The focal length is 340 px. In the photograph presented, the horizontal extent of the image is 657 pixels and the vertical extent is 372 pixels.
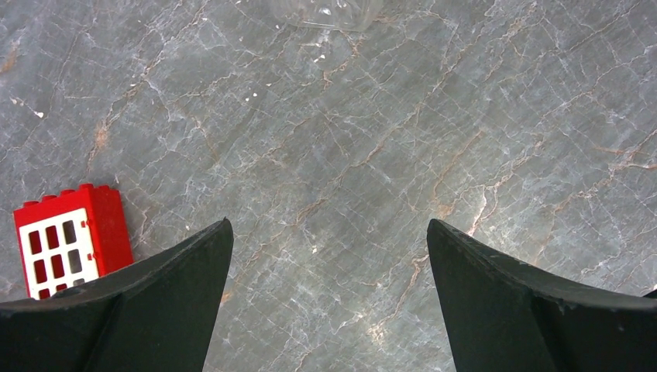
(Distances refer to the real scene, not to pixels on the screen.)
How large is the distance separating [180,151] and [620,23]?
1.141 feet

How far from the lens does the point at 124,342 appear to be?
0.072 m

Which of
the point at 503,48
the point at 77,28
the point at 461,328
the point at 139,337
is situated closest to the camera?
the point at 139,337

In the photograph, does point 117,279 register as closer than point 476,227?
Yes

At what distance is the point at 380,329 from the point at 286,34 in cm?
24.5

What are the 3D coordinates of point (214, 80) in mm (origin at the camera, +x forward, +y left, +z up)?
(265, 95, 85)

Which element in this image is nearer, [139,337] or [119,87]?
[139,337]

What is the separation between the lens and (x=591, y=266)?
0.834 ft

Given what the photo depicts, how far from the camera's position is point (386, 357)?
0.883ft

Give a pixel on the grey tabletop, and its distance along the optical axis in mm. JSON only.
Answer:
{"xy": [349, 155], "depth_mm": 262}

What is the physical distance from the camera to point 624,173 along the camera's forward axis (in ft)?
0.816

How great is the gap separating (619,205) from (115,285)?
1.043 feet

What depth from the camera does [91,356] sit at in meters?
0.063

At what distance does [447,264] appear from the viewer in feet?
0.407

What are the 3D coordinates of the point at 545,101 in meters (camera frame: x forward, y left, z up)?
(0.250, -0.159, 0.064)

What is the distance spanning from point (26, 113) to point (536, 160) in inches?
16.28

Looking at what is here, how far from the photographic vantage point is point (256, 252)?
0.271 metres

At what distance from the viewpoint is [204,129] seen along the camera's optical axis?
268 mm
